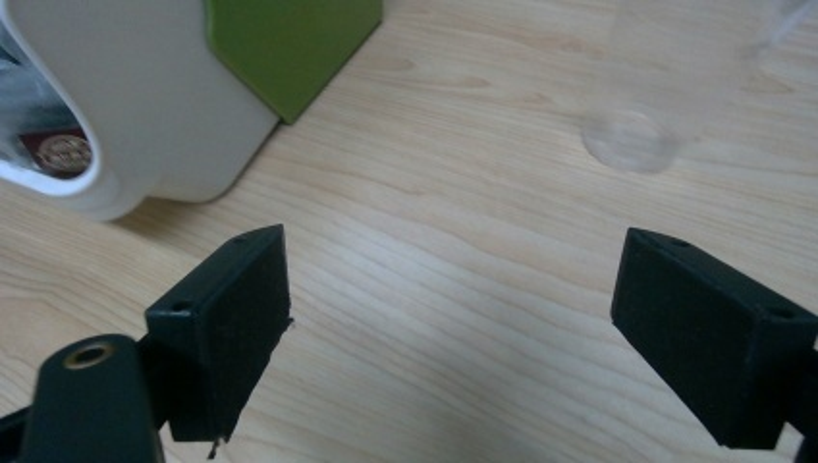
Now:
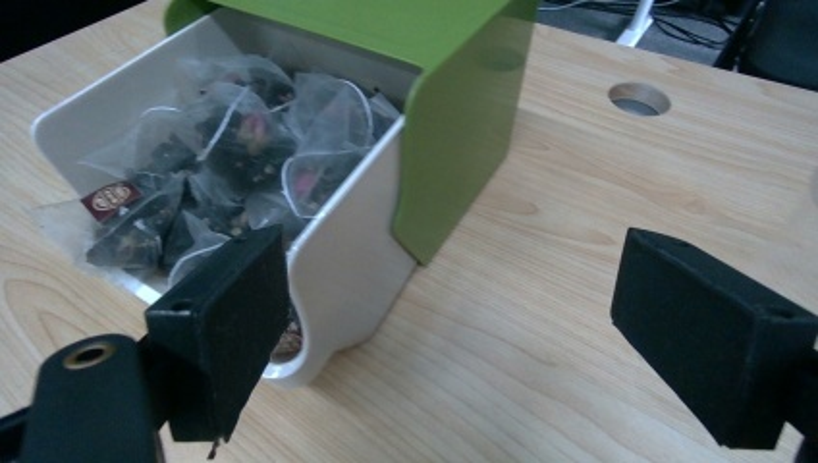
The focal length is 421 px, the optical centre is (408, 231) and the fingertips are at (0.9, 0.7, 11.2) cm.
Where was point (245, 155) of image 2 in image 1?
out of view
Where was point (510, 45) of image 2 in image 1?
out of view
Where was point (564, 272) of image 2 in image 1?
[436, 115]
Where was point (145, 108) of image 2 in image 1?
out of view
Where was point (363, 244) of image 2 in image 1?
[172, 50]
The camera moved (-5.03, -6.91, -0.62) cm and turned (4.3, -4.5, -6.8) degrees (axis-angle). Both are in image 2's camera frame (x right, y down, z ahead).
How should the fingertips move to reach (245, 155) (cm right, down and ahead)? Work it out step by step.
Same point in image 1: out of view, so can't triangulate
Depth by eye ~ 17.2 cm
Right of the camera = (x - centre x) * depth / focal length = (245 - 408) * 17.2 / 421 = -6.7 cm
Down from the camera = (y - centre y) * depth / focal length = (155 - 231) * 17.2 / 421 = -3.1 cm
From the fingertips = (right, down, depth) - fingertips = (-6.7, -3.1, 17.2) - (0.9, 0.7, 11.2) = (-7.6, -3.8, 6.0) cm
Between the fingers? no
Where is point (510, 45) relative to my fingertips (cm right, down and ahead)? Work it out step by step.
Same point in image 1: out of view, so can't triangulate
Depth by eye ~ 21.5 cm
Right of the camera = (x - centre x) * depth / focal length = (510 - 408) * 21.5 / 421 = 5.2 cm
Down from the camera = (y - centre y) * depth / focal length = (45 - 231) * 21.5 / 421 = -9.5 cm
From the fingertips = (right, down, depth) - fingertips = (5.2, -9.5, 21.5) - (0.9, 0.7, 11.2) = (4.3, -10.2, 10.3) cm
Between the fingers? no
